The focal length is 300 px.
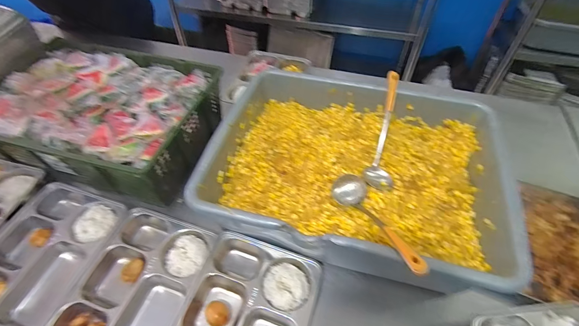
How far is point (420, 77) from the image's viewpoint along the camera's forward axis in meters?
2.122

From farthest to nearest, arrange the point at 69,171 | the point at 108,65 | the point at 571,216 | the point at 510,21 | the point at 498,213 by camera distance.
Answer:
the point at 510,21 → the point at 108,65 → the point at 69,171 → the point at 571,216 → the point at 498,213

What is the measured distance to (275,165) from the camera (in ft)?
2.431

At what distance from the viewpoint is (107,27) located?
145.2 cm

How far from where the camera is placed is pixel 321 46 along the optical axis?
82.03 inches

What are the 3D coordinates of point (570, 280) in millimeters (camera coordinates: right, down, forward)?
(530, 221, 573)

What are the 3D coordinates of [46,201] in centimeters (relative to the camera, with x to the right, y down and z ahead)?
(-56.1, 8.9, 70.1)

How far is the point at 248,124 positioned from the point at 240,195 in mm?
196

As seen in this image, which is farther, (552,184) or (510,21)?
(510,21)

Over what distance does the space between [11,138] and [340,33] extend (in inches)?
72.15

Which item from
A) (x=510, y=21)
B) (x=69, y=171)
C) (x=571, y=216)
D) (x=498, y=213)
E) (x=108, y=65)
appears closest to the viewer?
(x=498, y=213)

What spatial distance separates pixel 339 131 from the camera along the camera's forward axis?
754mm

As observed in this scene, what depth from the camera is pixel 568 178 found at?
0.768 m

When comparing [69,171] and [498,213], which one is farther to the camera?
[69,171]

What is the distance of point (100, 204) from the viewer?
0.693 m

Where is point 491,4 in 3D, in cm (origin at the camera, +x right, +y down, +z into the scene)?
(116.0, -90.6, 174.1)

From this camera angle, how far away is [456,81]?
2.022 meters

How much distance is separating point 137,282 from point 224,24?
207.4cm

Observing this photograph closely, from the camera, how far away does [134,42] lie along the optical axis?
1532mm

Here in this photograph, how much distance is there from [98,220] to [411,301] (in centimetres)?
68.6

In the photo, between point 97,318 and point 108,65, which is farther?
point 108,65

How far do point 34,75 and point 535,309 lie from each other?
4.110ft

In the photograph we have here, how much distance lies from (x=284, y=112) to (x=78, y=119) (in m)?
0.539
